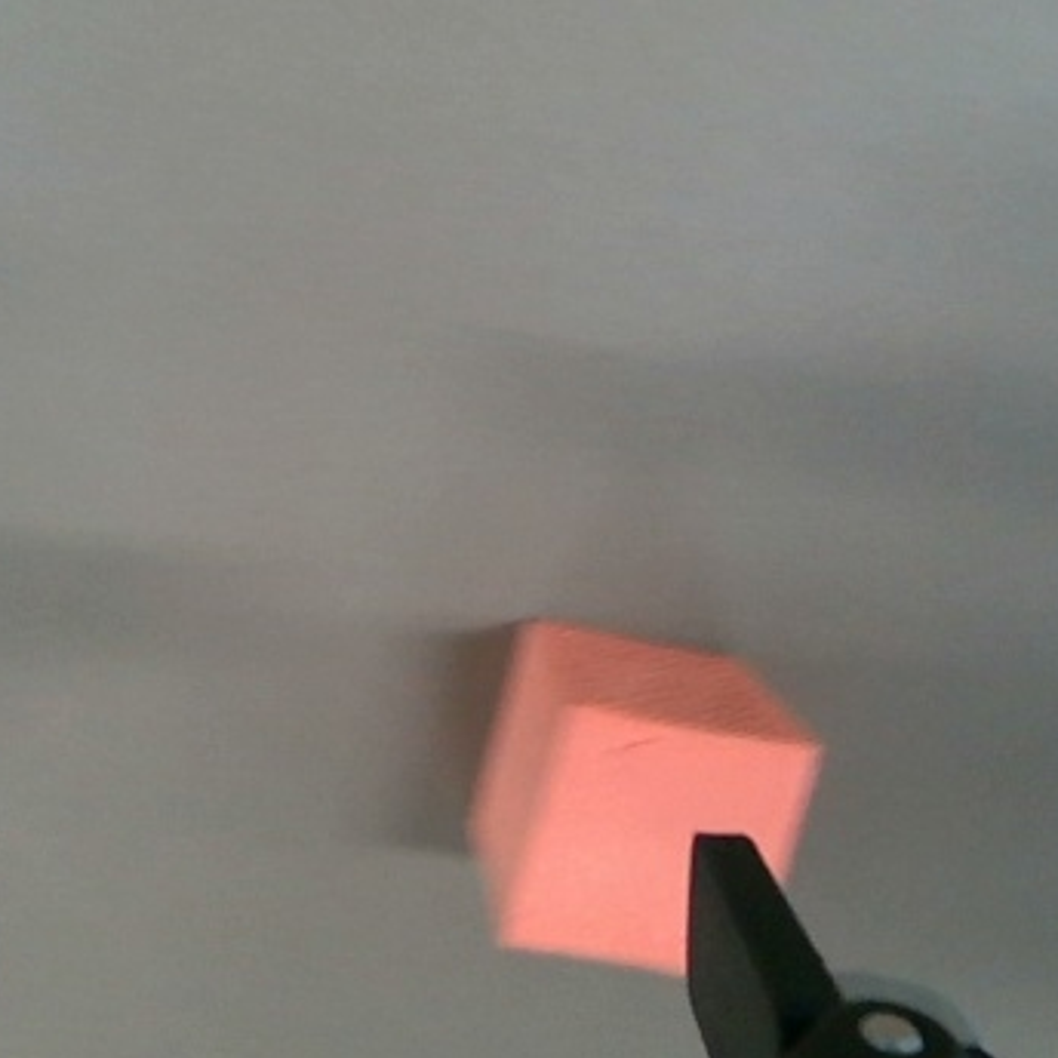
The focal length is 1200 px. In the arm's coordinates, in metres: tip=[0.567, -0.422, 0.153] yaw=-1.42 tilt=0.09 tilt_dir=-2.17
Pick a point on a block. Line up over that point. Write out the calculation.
Block: at (632, 745)
Spot straight below the gripper: (333, 599)
Offset right in the image ≈ 0.066 m
Offset up in the image ≈ -0.021 m
Image right, in the arm's axes = (cos(yaw), sin(yaw)) = (cos(-1.42), sin(-1.42)) = (0.150, -0.989)
Image up, in the arm's axes = (-sin(yaw), cos(yaw)) = (0.989, 0.150)
Move = offset right * image right + offset up * image up = 0.066 * (0.150, -0.989) + (-0.021) * (0.989, 0.150) = (-0.011, -0.068) m
Goal = tip + move = (0.567, -0.422) + (-0.011, -0.068) = (0.556, -0.490) m
Distance to move = sqrt((-0.011)^2 + (-0.068)^2) = 0.069 m
Lined up before the move (within 0.02 m)? 0.069 >= 0.02, so no
